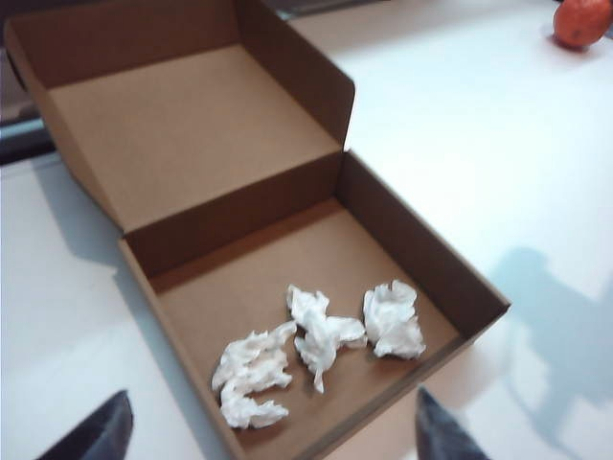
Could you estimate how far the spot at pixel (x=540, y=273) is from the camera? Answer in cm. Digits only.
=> 40.0
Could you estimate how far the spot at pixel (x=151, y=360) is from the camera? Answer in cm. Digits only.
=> 30.8
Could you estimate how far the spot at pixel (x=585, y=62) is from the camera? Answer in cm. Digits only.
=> 65.1
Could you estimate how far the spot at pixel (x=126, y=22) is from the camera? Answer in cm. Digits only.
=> 38.9
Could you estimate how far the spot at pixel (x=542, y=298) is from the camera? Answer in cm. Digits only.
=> 38.4
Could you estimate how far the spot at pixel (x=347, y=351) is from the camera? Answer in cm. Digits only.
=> 32.8
